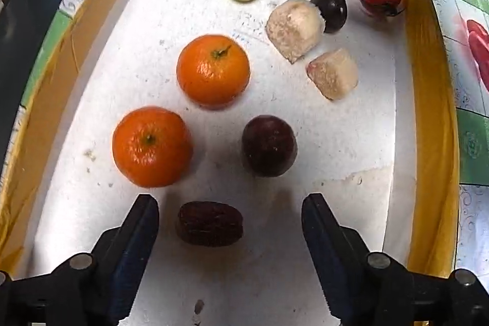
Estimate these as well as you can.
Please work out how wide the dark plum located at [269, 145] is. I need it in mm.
about 26 millimetres
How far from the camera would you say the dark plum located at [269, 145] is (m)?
about 0.138 metres
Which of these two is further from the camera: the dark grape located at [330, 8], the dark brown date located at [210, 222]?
the dark grape
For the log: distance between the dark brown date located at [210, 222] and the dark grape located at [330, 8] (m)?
about 0.140 metres
